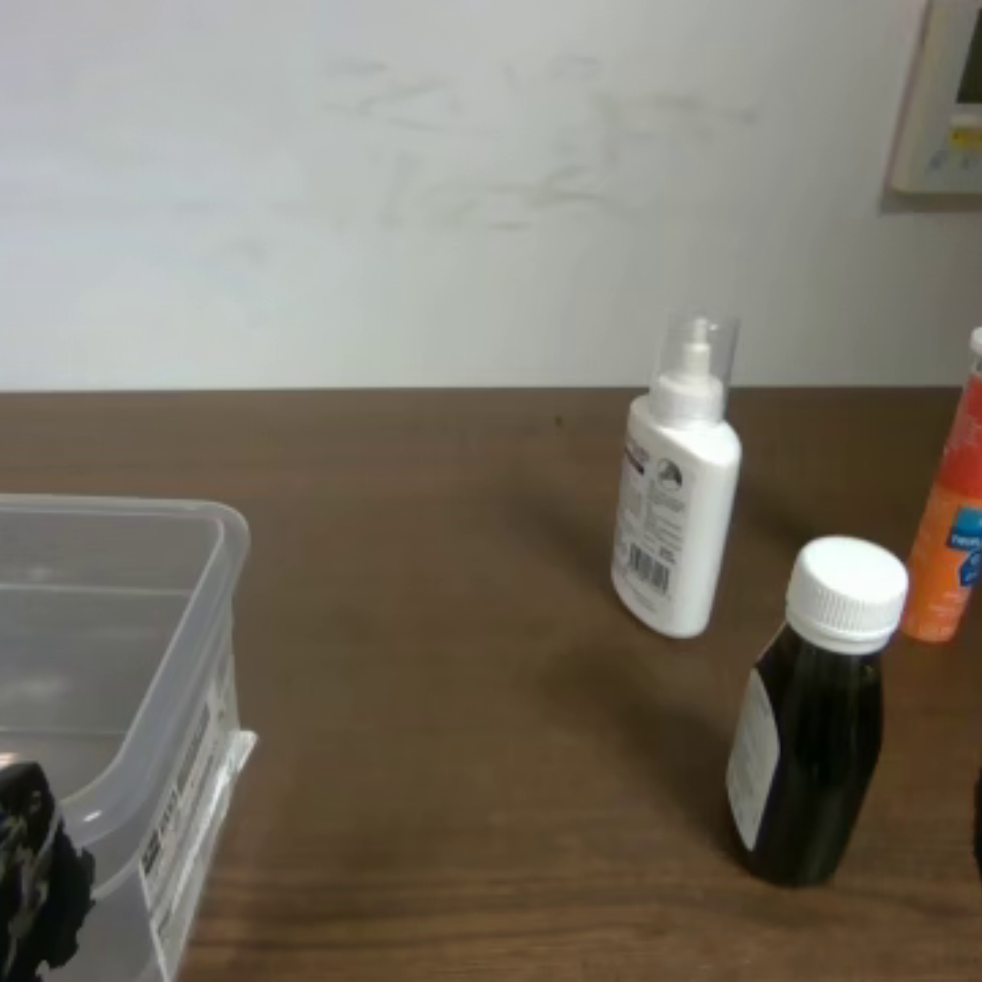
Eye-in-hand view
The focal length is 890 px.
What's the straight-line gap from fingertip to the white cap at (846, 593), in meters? It measures 0.171 m.
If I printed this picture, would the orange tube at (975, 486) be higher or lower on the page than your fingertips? In the picture, the orange tube at (975, 486) appears higher than the fingertips.
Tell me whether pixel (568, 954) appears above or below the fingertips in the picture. Pixel (568, 954) appears below the fingertips in the picture.
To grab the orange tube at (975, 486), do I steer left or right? Right!
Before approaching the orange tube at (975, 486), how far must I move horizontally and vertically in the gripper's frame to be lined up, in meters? Go 0.200 m to the right and 0.077 m down.
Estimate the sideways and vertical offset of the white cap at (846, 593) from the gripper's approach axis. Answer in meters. To line the gripper up with the white cap at (846, 593) in its own frame, it should move 0.097 m to the right and 0.052 m down.
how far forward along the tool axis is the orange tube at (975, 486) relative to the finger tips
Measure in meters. Roughly 0.256 m ahead of the tips.
